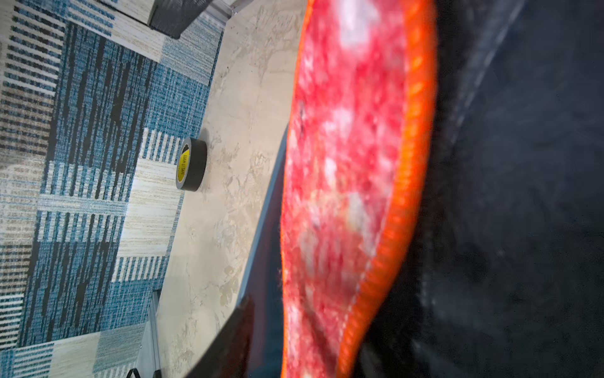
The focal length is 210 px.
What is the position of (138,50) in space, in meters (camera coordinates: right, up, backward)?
(-0.347, 0.277, -0.459)

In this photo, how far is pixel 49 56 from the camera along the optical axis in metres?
0.39

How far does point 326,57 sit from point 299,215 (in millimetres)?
68

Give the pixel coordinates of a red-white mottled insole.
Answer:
(346, 164)

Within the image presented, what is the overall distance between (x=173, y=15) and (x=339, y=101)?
1.139ft

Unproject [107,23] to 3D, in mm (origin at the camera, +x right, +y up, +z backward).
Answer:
(-379, 304, -420)

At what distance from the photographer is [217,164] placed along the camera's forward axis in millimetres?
382

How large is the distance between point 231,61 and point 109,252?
0.54 meters

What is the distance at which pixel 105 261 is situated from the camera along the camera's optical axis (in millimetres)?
538

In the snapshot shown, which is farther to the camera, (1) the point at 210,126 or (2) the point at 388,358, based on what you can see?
(1) the point at 210,126

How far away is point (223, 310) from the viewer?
28.5 cm

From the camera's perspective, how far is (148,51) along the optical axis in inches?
18.44

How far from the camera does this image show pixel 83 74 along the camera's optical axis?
422 mm

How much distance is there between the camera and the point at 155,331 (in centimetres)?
53.6

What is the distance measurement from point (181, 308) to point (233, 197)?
26.6cm

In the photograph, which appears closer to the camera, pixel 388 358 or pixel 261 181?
pixel 388 358

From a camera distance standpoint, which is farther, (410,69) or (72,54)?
(72,54)

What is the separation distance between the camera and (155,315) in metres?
0.56
